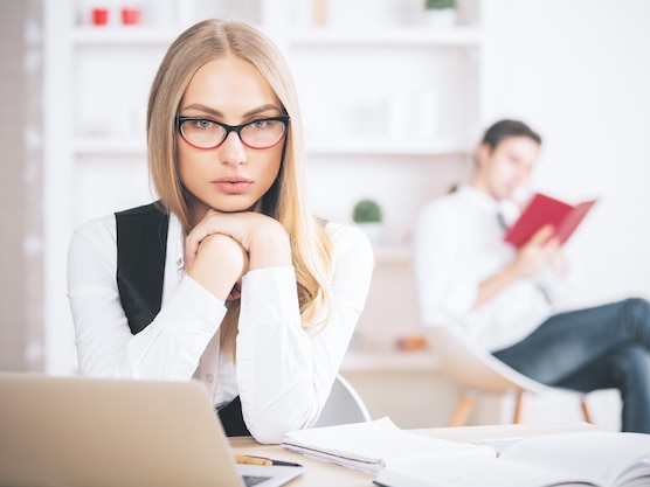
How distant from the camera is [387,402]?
372 centimetres

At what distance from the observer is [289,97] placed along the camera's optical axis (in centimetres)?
137

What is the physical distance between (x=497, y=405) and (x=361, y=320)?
71 cm

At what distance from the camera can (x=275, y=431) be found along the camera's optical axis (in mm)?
1132

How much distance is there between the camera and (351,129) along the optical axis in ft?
12.2

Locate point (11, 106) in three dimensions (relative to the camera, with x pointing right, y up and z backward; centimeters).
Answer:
(-153, 67, -398)

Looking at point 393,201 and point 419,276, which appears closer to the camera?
point 419,276

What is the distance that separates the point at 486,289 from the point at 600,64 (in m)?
1.40

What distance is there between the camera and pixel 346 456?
0.90 m

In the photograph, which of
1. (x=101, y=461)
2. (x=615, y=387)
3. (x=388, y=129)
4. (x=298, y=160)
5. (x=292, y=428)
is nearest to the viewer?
(x=101, y=461)

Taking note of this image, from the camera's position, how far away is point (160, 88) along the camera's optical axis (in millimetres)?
1396

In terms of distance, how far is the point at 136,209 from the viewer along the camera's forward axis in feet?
4.85

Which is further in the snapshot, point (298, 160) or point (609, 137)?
point (609, 137)

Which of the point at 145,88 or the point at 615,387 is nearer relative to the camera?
the point at 615,387

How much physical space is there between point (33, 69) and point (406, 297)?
2.10 metres

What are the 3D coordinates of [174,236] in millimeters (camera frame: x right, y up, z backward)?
(-267, 12, -1447)

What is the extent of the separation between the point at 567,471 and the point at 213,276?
595 millimetres

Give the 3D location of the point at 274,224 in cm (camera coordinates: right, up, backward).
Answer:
(-8, 3, -133)

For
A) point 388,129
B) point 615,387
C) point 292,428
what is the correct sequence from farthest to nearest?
point 388,129 → point 615,387 → point 292,428

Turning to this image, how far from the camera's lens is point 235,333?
1381 millimetres

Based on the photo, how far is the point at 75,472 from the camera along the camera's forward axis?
2.60 ft

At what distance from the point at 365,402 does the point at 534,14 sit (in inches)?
76.5

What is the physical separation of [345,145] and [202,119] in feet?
7.03
